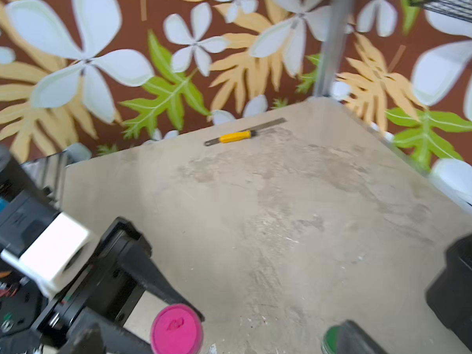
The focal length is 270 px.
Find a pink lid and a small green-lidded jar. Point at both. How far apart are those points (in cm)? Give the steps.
Pink lid: at (176, 328), depth ≈ 17.3 cm
Small green-lidded jar: at (326, 344), depth ≈ 32.6 cm
Difference in the image plane ≈ 18.7 cm
Depth difference = 32.6 - 17.3 = 15.3 cm
Distance = sqrt(difference in the image plane^2 + depth difference^2) = sqrt(18.7^2 + 15.3^2) = 24.2 cm
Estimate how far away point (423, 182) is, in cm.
51.4
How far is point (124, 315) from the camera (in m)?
0.24
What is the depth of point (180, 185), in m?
0.56
